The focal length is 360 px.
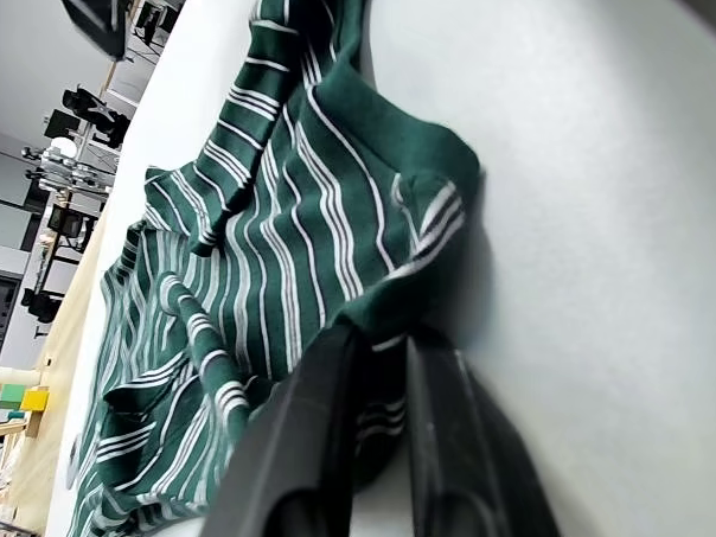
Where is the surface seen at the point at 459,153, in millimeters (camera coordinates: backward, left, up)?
(-97, -27, 30)

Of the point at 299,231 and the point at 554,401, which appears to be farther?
the point at 299,231

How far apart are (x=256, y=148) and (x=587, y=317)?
0.552 feet

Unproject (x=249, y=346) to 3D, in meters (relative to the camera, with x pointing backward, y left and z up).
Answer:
(-0.140, 0.042, -0.031)

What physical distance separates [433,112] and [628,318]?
3.17 inches

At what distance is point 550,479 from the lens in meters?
0.07

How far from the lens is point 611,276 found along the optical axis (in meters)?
0.07

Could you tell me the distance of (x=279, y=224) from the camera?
5.80 inches

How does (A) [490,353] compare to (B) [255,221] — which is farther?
(B) [255,221]

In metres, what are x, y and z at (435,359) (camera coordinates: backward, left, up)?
(-0.073, -0.016, -0.019)

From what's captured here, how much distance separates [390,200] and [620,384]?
7.3 centimetres

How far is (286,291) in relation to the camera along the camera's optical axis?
0.431ft

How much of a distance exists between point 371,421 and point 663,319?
0.06 m

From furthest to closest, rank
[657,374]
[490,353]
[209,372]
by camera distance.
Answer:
[209,372]
[490,353]
[657,374]

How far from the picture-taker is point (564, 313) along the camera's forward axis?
0.247ft

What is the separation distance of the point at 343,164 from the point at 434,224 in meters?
0.05

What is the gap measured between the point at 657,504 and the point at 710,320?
3.2 cm

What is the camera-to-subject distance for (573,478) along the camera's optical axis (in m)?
0.07

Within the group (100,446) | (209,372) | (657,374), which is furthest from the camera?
(100,446)

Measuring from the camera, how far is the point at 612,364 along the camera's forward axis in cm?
6.7

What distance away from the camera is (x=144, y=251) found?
0.981ft

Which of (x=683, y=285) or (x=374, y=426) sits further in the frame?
(x=374, y=426)

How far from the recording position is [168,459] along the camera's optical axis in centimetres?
16.9
